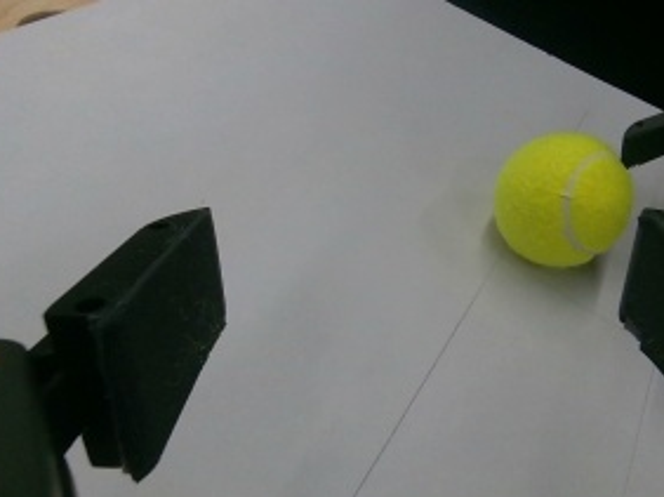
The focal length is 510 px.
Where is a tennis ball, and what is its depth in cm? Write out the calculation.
Pixel: (566, 184)
Opposite edges: (495, 199), (632, 199)
Apparent size = 632 - 495 = 137 px
Actual size ≈ 6.3 cm
Depth = focal length * actual size / apparent size = 510 * 6.3 / 137 = 23.5 cm
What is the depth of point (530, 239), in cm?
24.2
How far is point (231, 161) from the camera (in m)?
0.266
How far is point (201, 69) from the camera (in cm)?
30.8
